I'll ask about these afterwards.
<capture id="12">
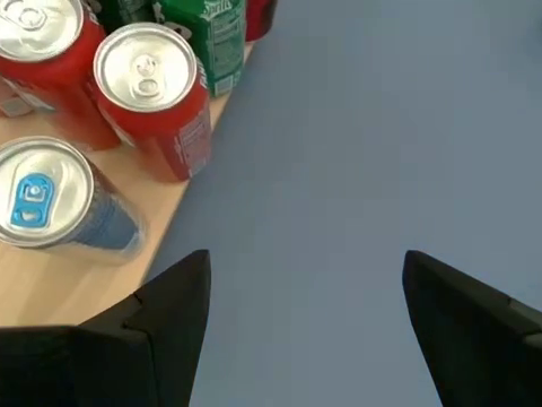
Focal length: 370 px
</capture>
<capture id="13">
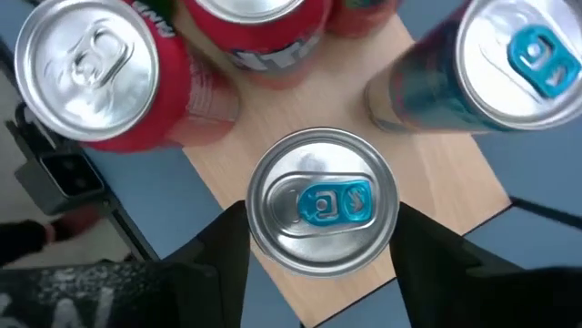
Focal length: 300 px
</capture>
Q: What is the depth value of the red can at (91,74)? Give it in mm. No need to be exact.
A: 110
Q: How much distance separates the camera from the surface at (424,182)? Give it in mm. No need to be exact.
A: 230
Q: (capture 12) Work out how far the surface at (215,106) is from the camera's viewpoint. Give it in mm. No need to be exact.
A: 333
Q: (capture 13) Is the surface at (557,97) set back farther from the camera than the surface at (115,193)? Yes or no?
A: No
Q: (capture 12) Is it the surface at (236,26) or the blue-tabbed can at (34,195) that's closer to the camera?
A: blue-tabbed can at (34,195)
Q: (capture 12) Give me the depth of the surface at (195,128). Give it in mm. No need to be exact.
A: 229
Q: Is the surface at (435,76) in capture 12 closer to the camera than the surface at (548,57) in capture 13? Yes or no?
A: No
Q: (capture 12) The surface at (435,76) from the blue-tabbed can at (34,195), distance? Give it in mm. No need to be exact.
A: 426
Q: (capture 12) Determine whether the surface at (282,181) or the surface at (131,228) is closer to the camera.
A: surface at (131,228)
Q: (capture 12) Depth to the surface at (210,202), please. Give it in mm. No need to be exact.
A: 357
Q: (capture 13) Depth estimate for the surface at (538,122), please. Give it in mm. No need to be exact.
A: 92
